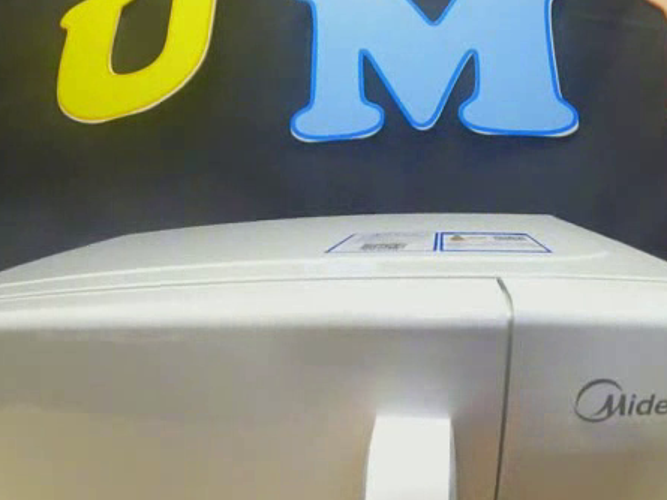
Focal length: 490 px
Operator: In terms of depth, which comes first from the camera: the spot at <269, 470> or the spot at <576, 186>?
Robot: the spot at <269, 470>
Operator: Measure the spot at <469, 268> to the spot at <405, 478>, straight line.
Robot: 2.7 inches
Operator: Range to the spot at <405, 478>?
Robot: 3.7 inches
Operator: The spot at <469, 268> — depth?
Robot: 5.2 inches
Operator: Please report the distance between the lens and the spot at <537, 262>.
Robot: 5.5 inches
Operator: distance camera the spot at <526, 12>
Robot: 19.8 inches
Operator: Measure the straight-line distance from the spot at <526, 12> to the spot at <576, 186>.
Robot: 10.3 inches
